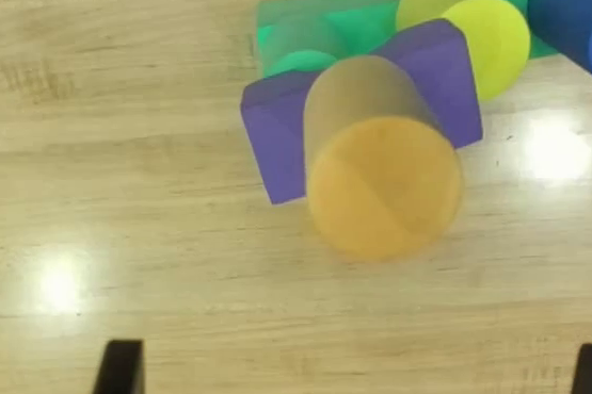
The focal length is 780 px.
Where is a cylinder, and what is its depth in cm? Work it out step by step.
Location: (383, 168)
Endpoints: (307, 160), (455, 154)
Span in pixels = √((455 − 307)² + (160 − 154)²) = 148 px
Physical span ≈ 3.4 cm
Distance from the camera = focal length × physical span ÷ span in pixels = 780 × 3.4 ÷ 148 = 17.9 cm
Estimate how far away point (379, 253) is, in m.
0.196
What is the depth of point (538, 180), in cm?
45.9
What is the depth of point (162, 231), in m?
0.487
